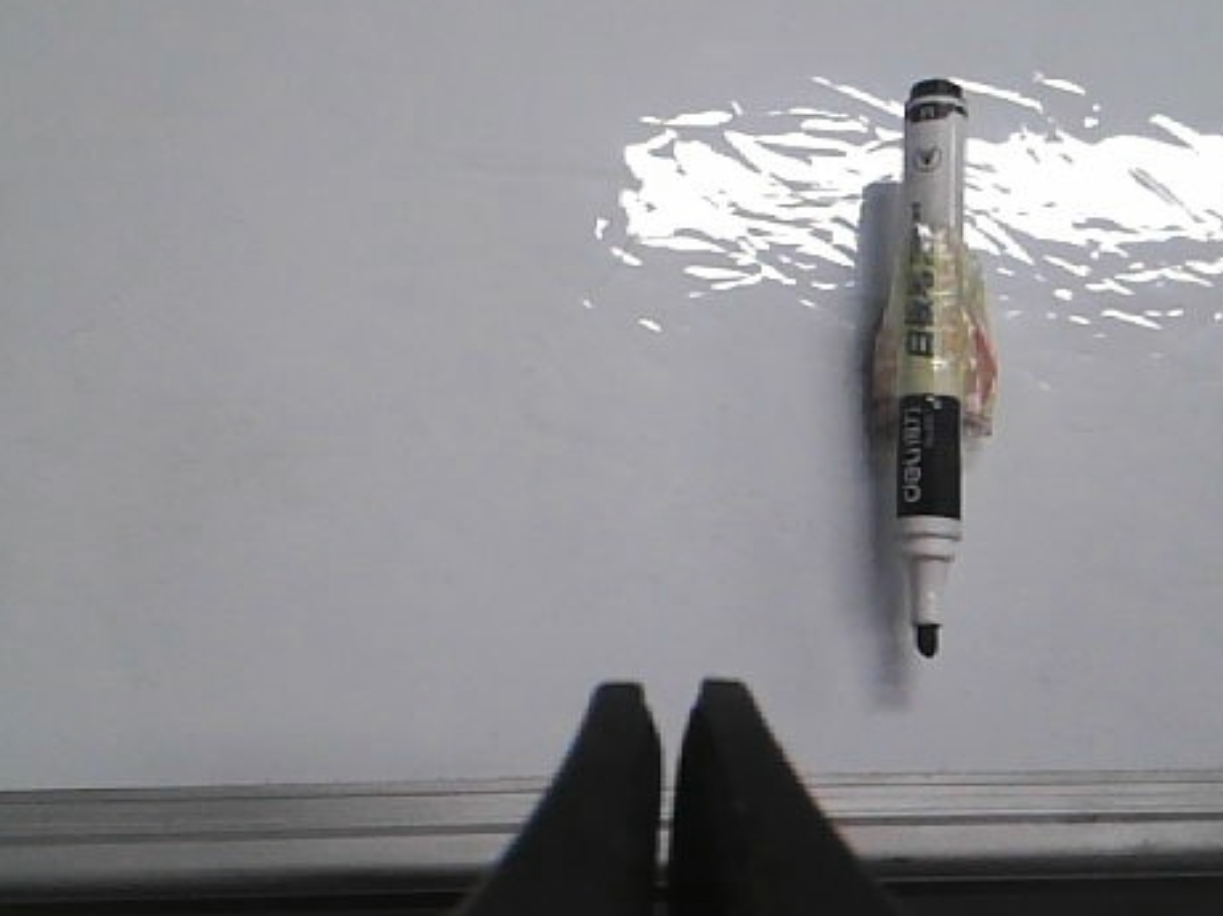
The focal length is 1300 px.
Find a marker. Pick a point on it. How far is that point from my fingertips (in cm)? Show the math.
Where the fingertips would meet: pixel (665, 776), depth ≈ 11.6 cm
Marker: pixel (929, 304), depth ≈ 30.4 cm
Ahead = object depth − fingertip depth = 30.4 − 11.6 = 18.8 cm
Right of the fingertips ≈ 6.1 cm
Down from the fingertips ≈ -5.6 cm
Total distance = √(ahead² + right² + down²) = √(18.8² + 6.1² + (-5.6)²) = 20.5 cm
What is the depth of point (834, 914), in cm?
7.8
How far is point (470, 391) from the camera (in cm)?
31.2
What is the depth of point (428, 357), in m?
0.31
